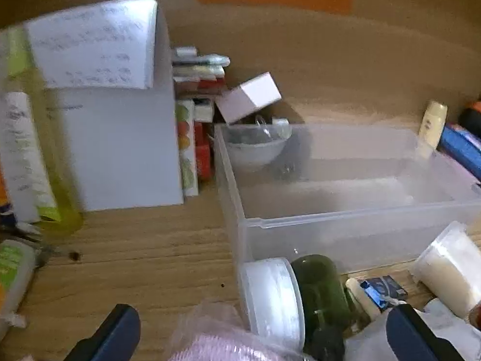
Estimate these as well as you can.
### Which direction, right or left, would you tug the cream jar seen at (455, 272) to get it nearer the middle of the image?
left

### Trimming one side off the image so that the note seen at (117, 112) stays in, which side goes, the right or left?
right

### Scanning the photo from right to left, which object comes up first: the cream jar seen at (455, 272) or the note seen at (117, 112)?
the cream jar

